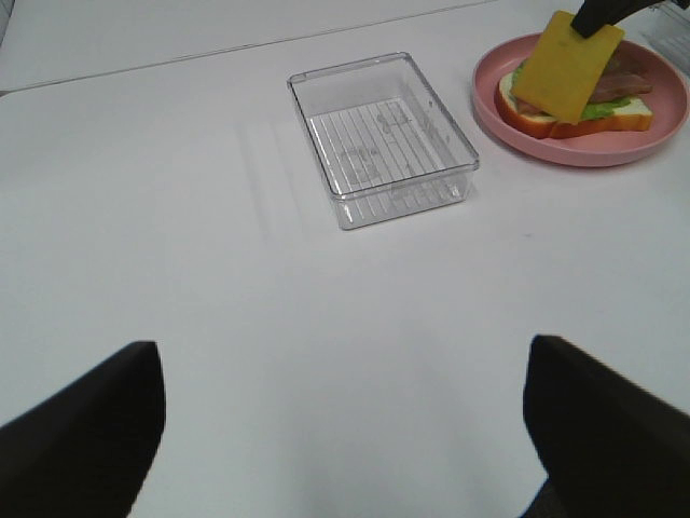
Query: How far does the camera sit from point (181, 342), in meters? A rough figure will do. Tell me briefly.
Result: From where the picture was taken, point (181, 342) is about 0.41 meters away.
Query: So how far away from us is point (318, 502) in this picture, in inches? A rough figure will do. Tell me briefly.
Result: In this image, the depth of point (318, 502) is roughly 13 inches.
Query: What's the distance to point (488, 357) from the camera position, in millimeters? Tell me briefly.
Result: In camera coordinates, point (488, 357) has a depth of 386 millimeters.
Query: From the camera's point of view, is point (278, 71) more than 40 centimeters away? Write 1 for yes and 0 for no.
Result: 1
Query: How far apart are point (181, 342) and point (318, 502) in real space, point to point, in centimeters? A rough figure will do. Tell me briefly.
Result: The Euclidean distance from point (181, 342) to point (318, 502) measures 16 centimeters.
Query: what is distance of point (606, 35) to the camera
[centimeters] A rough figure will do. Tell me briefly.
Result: Seen from the camera, point (606, 35) lies at a depth of 46 centimeters.
